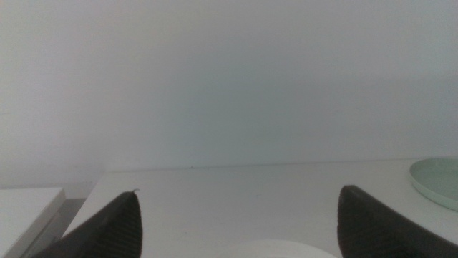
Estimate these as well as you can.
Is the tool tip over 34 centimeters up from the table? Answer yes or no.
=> no
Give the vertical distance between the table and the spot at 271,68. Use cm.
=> 19.8 centimeters
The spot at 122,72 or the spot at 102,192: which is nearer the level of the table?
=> the spot at 102,192
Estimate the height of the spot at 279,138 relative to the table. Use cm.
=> 5.7 centimeters
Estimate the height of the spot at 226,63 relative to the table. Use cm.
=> 21.0 centimeters
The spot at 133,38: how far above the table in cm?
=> 25.9 centimeters
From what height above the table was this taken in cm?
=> 28.6 centimeters
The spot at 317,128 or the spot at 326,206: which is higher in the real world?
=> the spot at 317,128
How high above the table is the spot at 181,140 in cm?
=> 6.2 centimeters
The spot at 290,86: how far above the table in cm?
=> 16.2 centimeters
